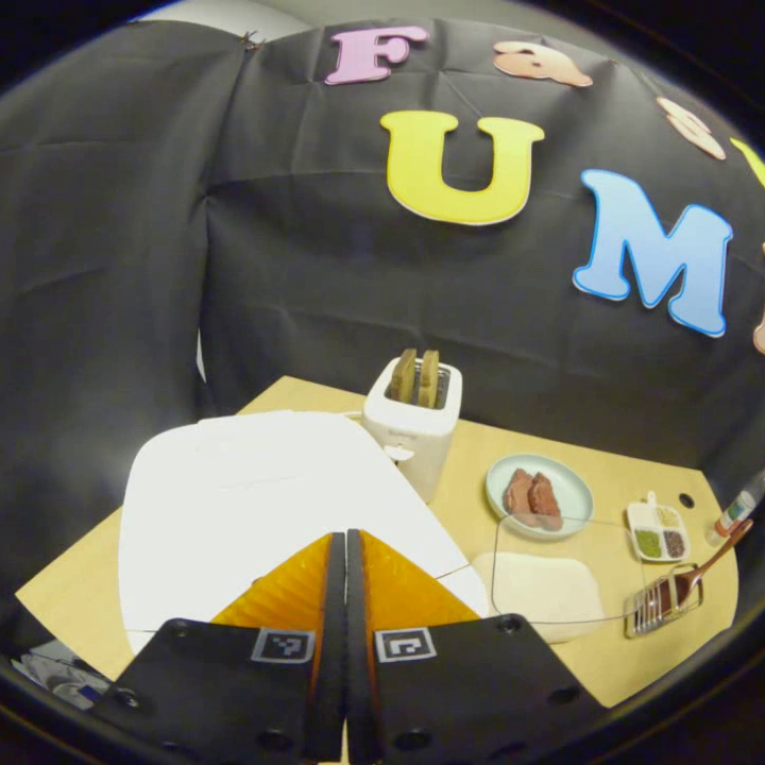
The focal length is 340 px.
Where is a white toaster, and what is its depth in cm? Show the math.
Location: (411, 428)
Edge pixels: (363, 411), (450, 437)
Size in pixels = √((450 - 363)² + (437 - 411)²) = 91 px
Actual size ≈ 12.6 cm
Depth = focal length × actual size / size in pixels = 340 × 12.6 / 91 = 47.1 cm
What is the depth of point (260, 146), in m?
0.64
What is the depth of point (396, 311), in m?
0.72
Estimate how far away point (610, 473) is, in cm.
55.0
